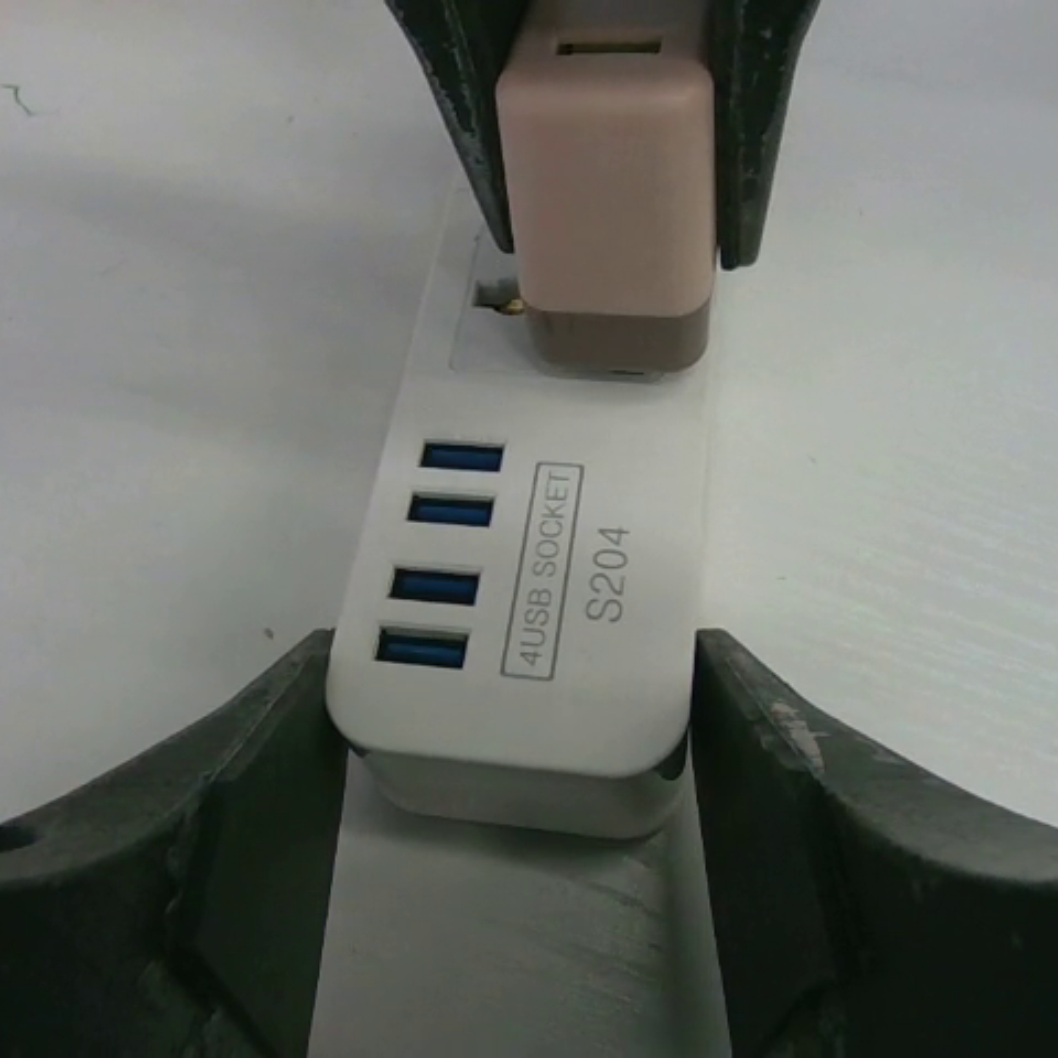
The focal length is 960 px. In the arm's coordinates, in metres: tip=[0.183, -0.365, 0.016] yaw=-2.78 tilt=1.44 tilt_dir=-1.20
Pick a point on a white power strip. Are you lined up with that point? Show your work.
White power strip: at (510, 673)
Where the gripper would land if lowered vertically: (522, 651)
Gap right in the image ≈ 0.000 m
Gap up in the image ≈ -0.013 m
Image right, in the arm's axes = (cos(yaw), sin(yaw)) = (cos(-2.78), sin(-2.78)) = (-0.935, -0.354)
Image up, in the arm's axes = (-sin(yaw), cos(yaw)) = (0.354, -0.935)
Move = gap right × image right + gap up × image up = 0.000 × (-0.935, -0.354) + (-0.013) × (0.354, -0.935) = (-0.005, 0.012) m
Target = tip + move = (0.183, -0.365) + (-0.005, 0.012) = (0.178, -0.353) m
Length of the move = √((-0.005)² + 0.012²) = 0.013 m
Lined up (within 0.02 m)? 0.013 < 0.02, so yes
